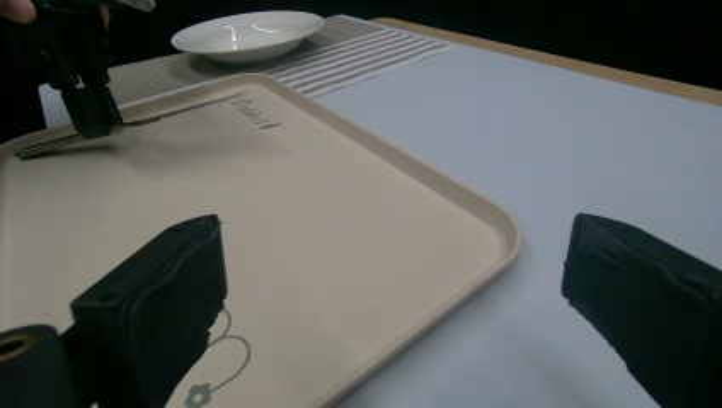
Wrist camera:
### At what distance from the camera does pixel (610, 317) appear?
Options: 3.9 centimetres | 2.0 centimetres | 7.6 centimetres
7.6 centimetres

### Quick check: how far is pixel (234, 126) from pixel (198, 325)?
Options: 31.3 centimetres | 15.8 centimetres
31.3 centimetres

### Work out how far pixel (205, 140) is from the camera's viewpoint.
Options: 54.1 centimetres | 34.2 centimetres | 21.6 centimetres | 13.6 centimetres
34.2 centimetres

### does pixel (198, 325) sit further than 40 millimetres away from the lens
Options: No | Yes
Yes

